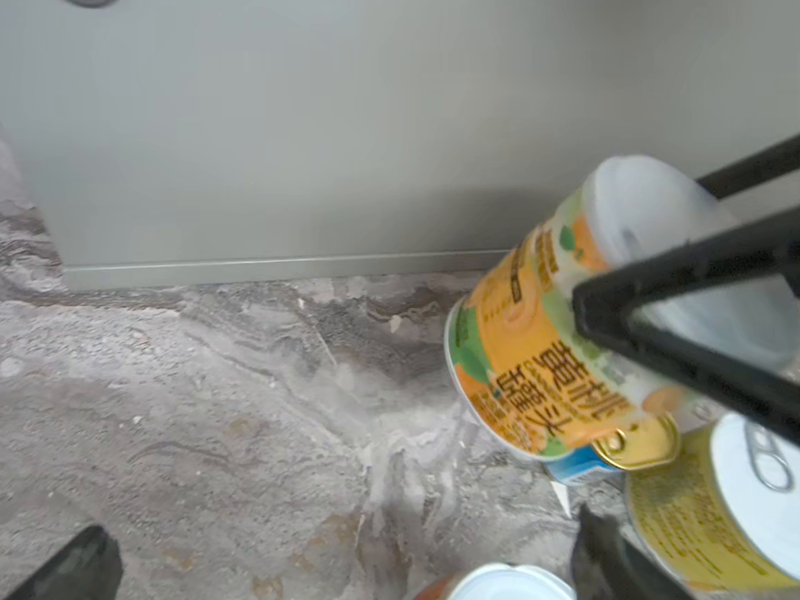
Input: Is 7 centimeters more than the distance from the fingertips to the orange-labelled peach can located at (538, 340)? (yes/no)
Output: no
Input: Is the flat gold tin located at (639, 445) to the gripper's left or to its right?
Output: Pretty sure it's right.
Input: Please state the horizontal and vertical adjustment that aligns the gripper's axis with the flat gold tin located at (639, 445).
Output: The gripper should go 0.15 meters right and 0.09 meters down.
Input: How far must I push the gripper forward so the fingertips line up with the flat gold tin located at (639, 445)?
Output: Something like 0.11 meters.
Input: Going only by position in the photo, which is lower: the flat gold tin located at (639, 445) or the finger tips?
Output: The finger tips are lower in the photo.
